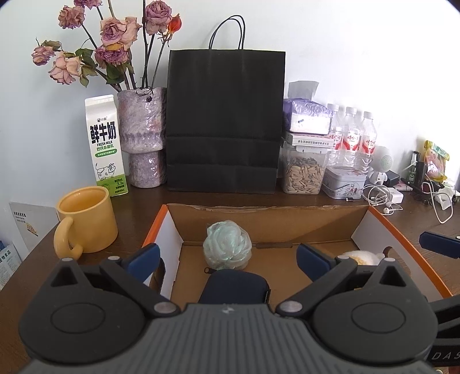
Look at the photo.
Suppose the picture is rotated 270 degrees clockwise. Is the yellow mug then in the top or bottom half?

bottom

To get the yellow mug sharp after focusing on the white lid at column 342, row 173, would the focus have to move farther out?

no

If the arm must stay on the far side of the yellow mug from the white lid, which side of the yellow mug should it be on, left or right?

left

